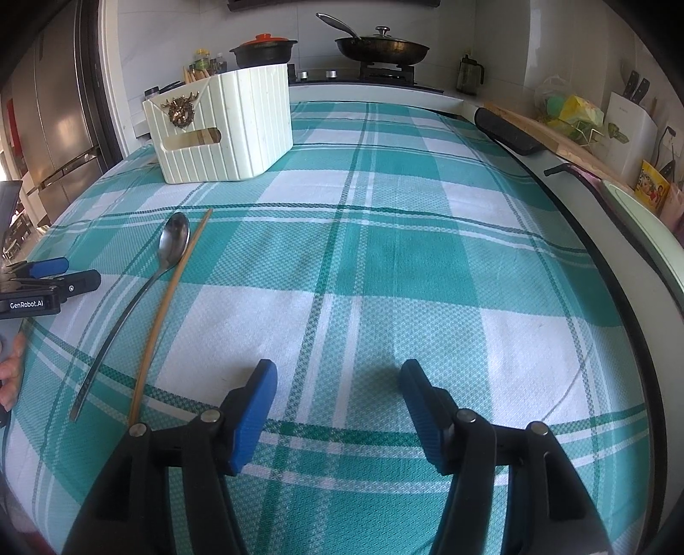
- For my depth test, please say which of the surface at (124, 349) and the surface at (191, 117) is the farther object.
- the surface at (191, 117)
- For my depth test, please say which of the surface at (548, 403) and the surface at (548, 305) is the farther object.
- the surface at (548, 305)
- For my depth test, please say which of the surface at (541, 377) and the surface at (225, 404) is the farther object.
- the surface at (541, 377)
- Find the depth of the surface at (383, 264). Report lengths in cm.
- 17.1 cm
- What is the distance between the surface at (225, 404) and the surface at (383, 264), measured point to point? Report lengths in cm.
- 12.9 cm
